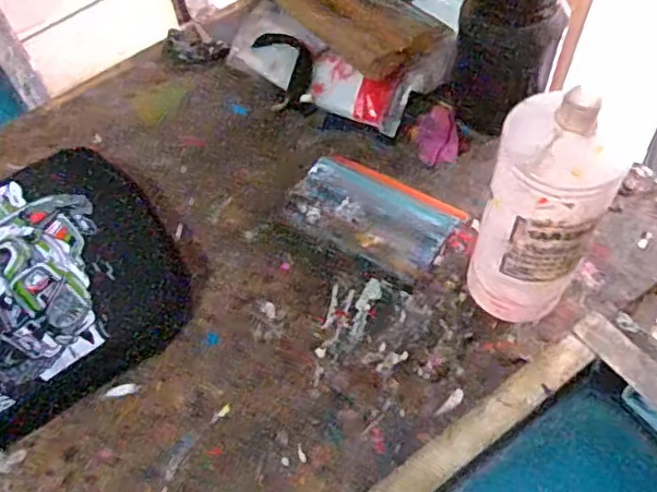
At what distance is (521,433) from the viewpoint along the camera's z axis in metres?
0.510

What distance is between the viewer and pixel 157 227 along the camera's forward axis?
2.080 feet

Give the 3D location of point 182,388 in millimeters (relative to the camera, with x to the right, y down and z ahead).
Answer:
(-131, 129, 559)

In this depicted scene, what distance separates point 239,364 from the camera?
0.569m

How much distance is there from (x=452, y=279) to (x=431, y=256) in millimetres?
31

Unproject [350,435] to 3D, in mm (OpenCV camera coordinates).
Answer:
(19, 160, 526)

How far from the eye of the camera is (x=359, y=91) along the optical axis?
2.288 ft

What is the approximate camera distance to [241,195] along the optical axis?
0.670 meters

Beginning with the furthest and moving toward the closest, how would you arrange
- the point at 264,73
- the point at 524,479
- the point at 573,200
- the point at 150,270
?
the point at 264,73, the point at 150,270, the point at 524,479, the point at 573,200

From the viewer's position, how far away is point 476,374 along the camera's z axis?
1.802 feet

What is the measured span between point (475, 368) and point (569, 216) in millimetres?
180

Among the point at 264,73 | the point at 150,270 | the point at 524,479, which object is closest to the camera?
the point at 524,479

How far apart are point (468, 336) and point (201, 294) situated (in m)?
0.252

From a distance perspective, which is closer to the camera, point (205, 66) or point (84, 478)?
point (84, 478)

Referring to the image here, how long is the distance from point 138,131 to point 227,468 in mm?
412

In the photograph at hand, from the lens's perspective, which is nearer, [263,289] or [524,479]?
[524,479]

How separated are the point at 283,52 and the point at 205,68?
0.100 m

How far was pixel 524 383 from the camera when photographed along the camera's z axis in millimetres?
498

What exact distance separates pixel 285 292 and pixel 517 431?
9.38 inches

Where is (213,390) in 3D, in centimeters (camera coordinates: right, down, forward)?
(-10.3, 12.9, 55.8)

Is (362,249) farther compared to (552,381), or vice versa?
(362,249)

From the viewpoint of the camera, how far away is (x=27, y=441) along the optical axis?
536mm

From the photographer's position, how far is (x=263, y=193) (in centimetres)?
67.2
